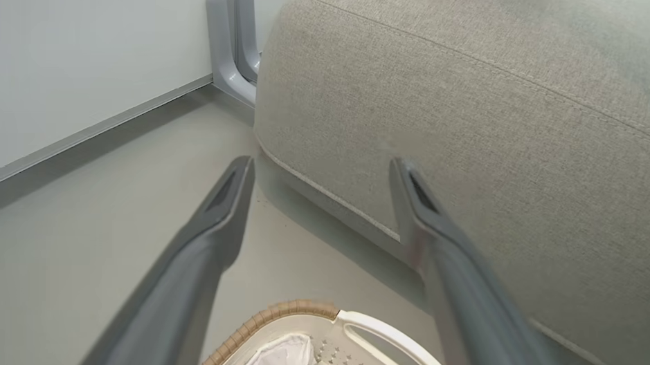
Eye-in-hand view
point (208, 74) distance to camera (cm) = 65.1
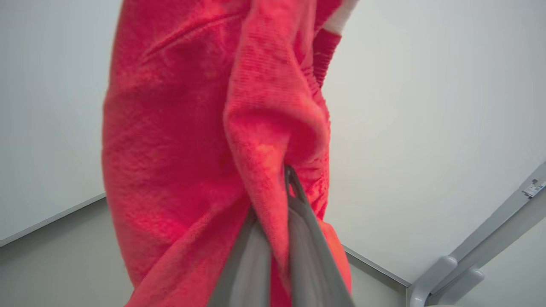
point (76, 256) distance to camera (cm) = 56.4
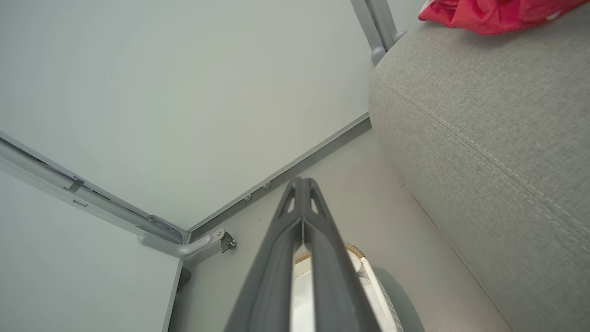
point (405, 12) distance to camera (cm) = 55.9
